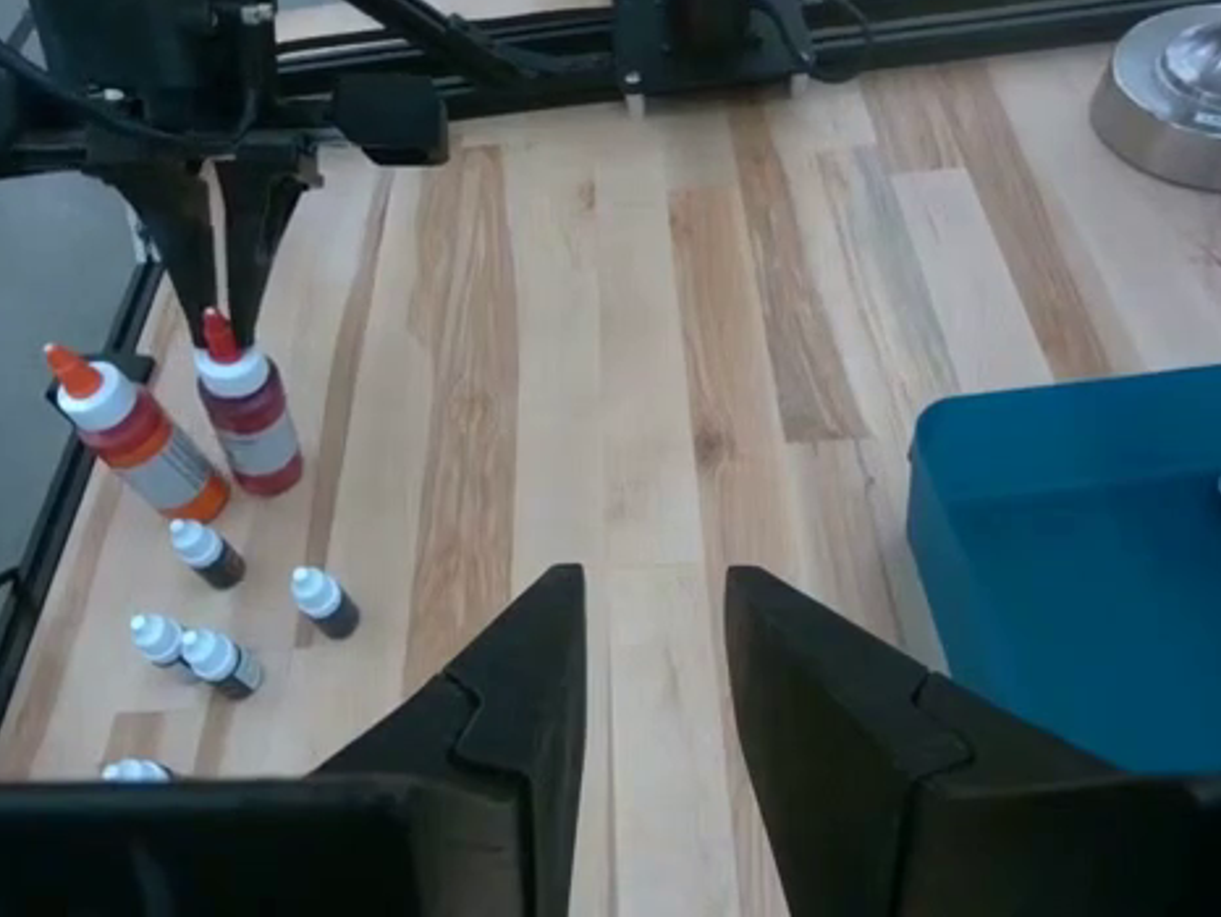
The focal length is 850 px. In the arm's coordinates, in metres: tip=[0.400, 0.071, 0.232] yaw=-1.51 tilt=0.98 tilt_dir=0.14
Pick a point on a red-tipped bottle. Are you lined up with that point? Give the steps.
Red-tipped bottle: at (242, 391)
Spot straight below the gripper: (676, 889)
Offset right in the image: about -0.169 m
Offset up in the image: about 0.178 m
Image right, in the arm's axes = (cos(yaw), sin(yaw)) = (cos(-1.51), sin(-1.51)) = (0.061, -0.998)
Image up, in the arm's axes = (-sin(yaw), cos(yaw)) = (0.998, 0.061)
Move = offset right * image right + offset up * image up = -0.169 * (0.061, -0.998) + 0.178 * (0.998, 0.061) = (0.167, 0.180) m
Target = tip + move = (0.400, 0.071) + (0.167, 0.180) = (0.567, 0.251) m
Distance to move = sqrt(0.167^2 + 0.180^2) = 0.246 m
Lined up (within 0.02 m)? 0.246 >= 0.02, so no
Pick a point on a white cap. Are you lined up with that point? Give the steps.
White cap: at (195, 538)
Spot straight below the gripper: (676, 889)
Offset right in the image: about -0.202 m
Offset up in the image: about 0.136 m
Image right, in the arm's axes = (cos(yaw), sin(yaw)) = (cos(-1.51), sin(-1.51)) = (0.061, -0.998)
Image up, in the arm's axes = (-sin(yaw), cos(yaw)) = (0.998, 0.061)
Move = offset right * image right + offset up * image up = -0.202 * (0.061, -0.998) + 0.136 * (0.998, 0.061) = (0.123, 0.210) m
Target = tip + move = (0.400, 0.071) + (0.123, 0.210) = (0.523, 0.281) m
Distance to move = sqrt(0.123^2 + 0.210^2) = 0.243 m
Lined up (within 0.02 m)? 0.243 >= 0.02, so no
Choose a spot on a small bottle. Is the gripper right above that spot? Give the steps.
Small bottle: at (119, 420)
Spot straight below the gripper: (676, 889)
Offset right in the image: about -0.224 m
Offset up in the image: about 0.170 m
Image right, in the arm's axes = (cos(yaw), sin(yaw)) = (cos(-1.51), sin(-1.51)) = (0.061, -0.998)
Image up, in the arm's axes = (-sin(yaw), cos(yaw)) = (0.998, 0.061)
Move = offset right * image right + offset up * image up = -0.224 * (0.061, -0.998) + 0.170 * (0.998, 0.061) = (0.156, 0.234) m
Target = tip + move = (0.400, 0.071) + (0.156, 0.234) = (0.556, 0.305) m
Distance to move = sqrt(0.156^2 + 0.234^2) = 0.281 m
Lined up (within 0.02 m)? 0.281 >= 0.02, so no
